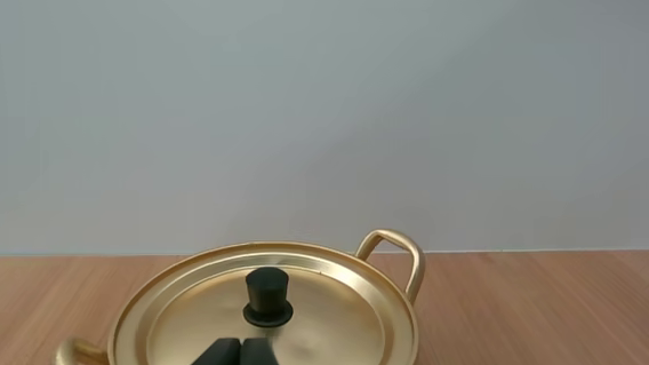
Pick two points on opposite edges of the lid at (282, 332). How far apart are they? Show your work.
True size ≈ 16.1 cm
Edge pixels: (124, 310), (416, 352)
Size in the image = √((416 − 124)² + (352 − 310)²) = 295 px
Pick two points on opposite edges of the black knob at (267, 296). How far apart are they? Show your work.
True size ≈ 3.2 cm
Edge pixels: (267, 267), (267, 326)
Size in the image = 326 − 267 = 59 px
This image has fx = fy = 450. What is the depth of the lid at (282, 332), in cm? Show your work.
Depth = focal length × true size ÷ size in the image = 450 × 16.1 ÷ 295 = 24.6 cm
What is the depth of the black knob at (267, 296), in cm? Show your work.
Depth = focal length × true size ÷ size in the image = 450 × 3.2 ÷ 59 = 24.4 cm
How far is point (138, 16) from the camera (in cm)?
33.8
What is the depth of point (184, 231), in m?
0.437
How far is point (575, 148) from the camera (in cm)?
39.6
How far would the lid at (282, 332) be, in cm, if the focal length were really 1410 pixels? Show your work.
Depth = focal length × true size ÷ size in the image = 1410 × 16.1 ÷ 295 = 77.0 cm
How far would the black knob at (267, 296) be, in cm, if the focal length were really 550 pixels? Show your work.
Depth = focal length × true size ÷ size in the image = 550 × 3.2 ÷ 59 = 29.8 cm
